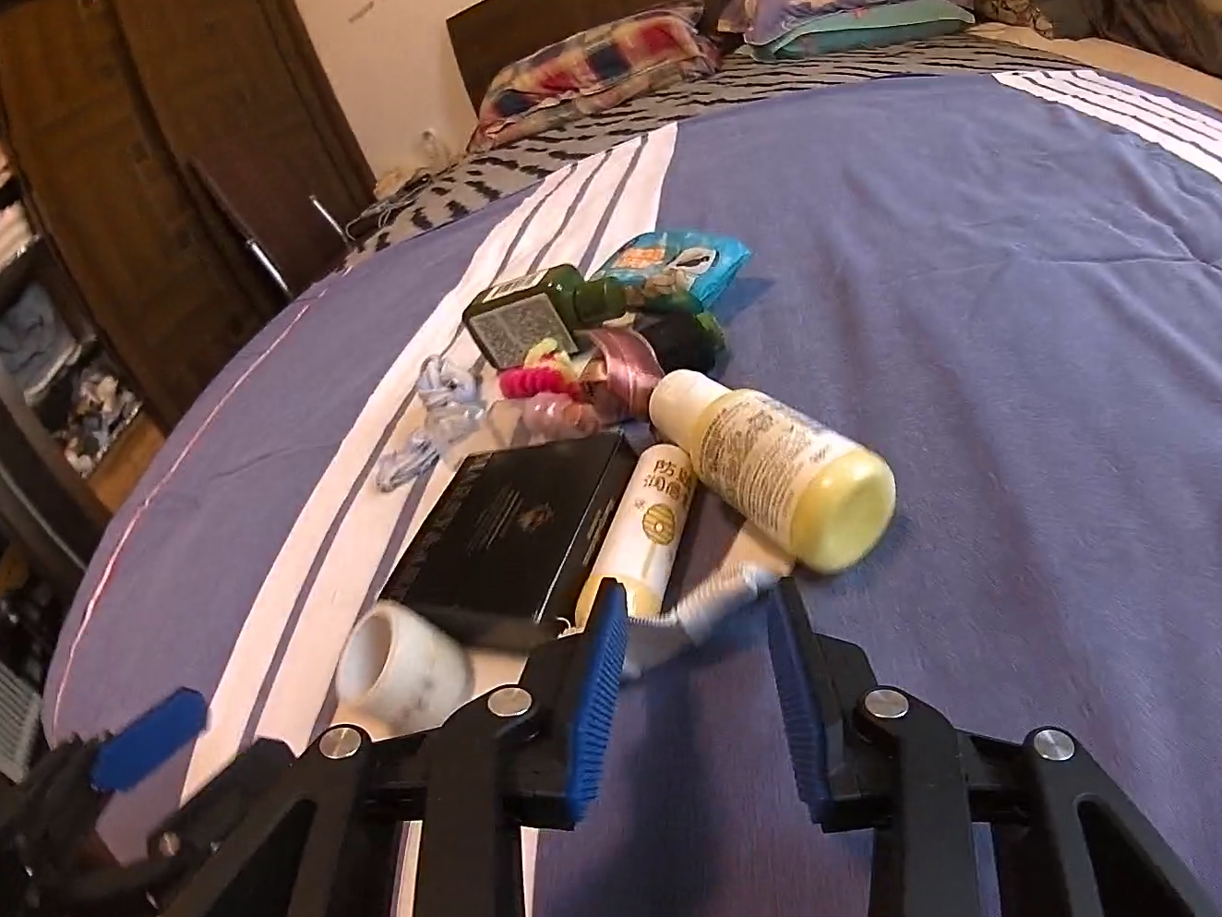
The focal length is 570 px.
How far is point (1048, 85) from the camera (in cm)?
50.2
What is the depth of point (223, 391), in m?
0.546
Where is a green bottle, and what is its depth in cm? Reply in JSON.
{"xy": [552, 303], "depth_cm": 24.6}
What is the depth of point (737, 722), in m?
0.117
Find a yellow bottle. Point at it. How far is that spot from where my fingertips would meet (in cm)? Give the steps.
Where the fingertips would meet: pixel (696, 617), depth: about 12.9 cm
Yellow bottle: pixel (803, 482), depth: about 12.7 cm
Forward = object depth - fingertip depth = 12.7 - 12.9 = -0.2 cm
Right of the fingertips: about 2.4 cm
Down from the fingertips: about -3.1 cm
Distance = sqrt(forward^2 + right^2 + down^2) = sqrt((-0.2)^2 + 2.4^2 + (-3.1)^2) = 3.9 cm
